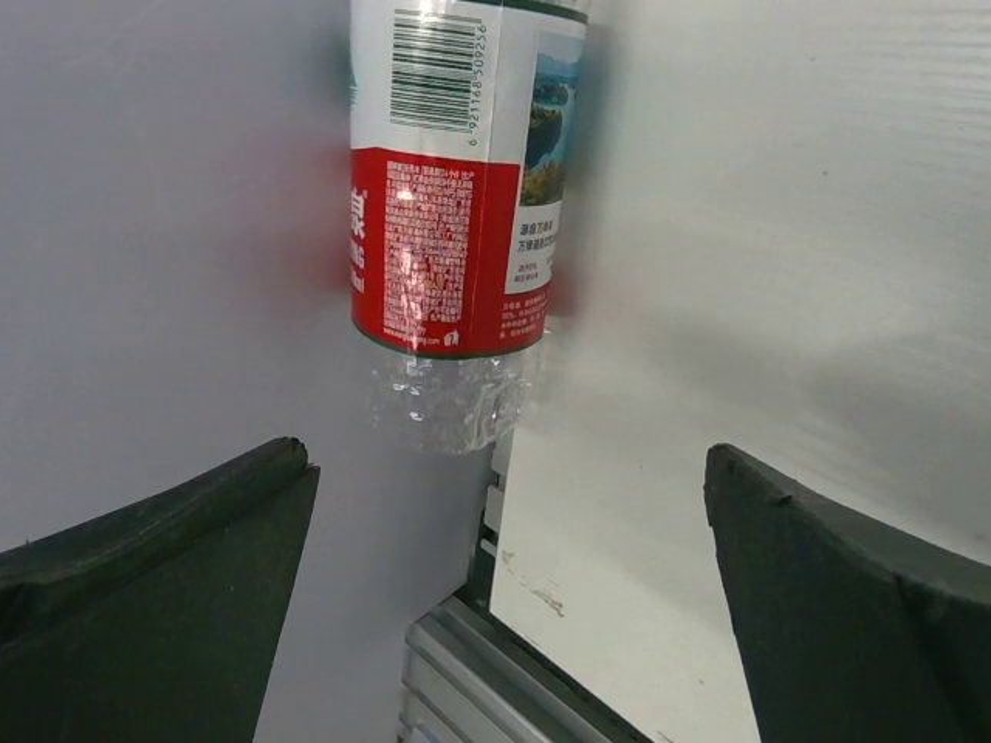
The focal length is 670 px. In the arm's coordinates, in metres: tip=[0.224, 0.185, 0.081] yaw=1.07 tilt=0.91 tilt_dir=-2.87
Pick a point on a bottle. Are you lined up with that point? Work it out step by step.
Bottle: at (465, 65)
Going straight down, the gripper lands at: (673, 386)
Offset right in the picture ≈ -0.028 m
Offset up in the picture ≈ 0.085 m
Picture right, in the arm's axes = (cos(yaw), sin(yaw)) = (cos(1.07), sin(1.07)) = (0.480, 0.877)
Picture up, in the arm's axes = (-sin(yaw), cos(yaw)) = (-0.877, 0.480)
Move = offset right * picture right + offset up * picture up = -0.028 * (0.480, 0.877) + 0.085 * (-0.877, 0.480) = (-0.088, 0.016) m
New position = tip + move = (0.224, 0.185) + (-0.088, 0.016) = (0.136, 0.201) m
Length of the move = sqrt((-0.088)^2 + 0.016^2) = 0.089 m
Lined up (within 0.02 m)? 0.089 >= 0.02, so no
